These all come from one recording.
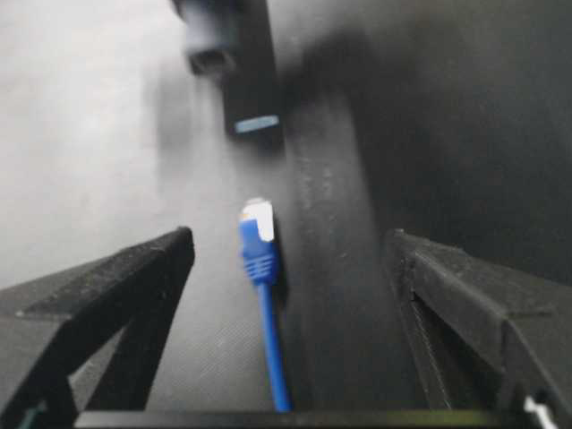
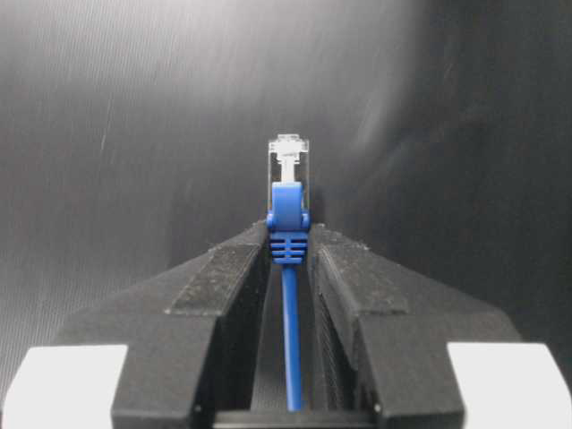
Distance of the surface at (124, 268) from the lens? About 191mm.
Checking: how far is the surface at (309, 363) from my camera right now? About 188mm.
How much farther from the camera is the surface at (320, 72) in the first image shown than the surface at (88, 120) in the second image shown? 78mm.
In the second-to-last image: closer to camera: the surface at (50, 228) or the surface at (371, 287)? The surface at (371, 287).
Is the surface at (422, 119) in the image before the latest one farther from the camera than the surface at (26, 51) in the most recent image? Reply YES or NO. YES.
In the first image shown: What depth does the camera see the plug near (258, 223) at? About 219mm.
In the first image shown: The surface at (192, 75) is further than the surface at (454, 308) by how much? About 187mm.
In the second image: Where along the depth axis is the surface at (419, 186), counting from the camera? About 193mm.
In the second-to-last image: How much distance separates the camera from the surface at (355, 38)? About 283mm.
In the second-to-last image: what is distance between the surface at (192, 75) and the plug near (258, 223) About 106mm.
